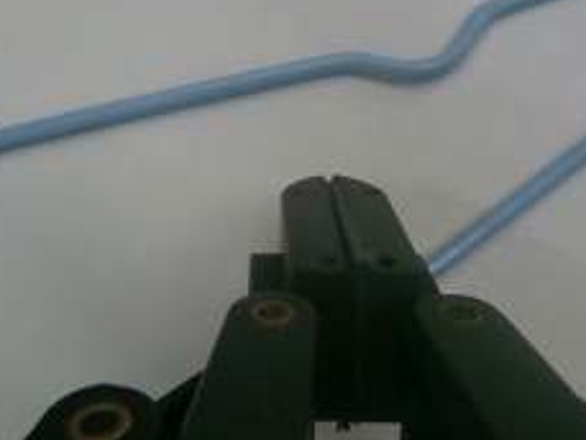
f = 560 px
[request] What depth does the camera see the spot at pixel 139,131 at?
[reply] 13.1 centimeters
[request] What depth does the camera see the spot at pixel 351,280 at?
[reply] 7.5 centimeters
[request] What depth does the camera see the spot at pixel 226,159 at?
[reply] 12.8 centimeters
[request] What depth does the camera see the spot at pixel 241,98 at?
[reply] 13.2 centimeters
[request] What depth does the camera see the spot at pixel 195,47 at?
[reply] 13.6 centimeters
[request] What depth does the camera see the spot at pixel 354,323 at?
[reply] 7.5 centimeters
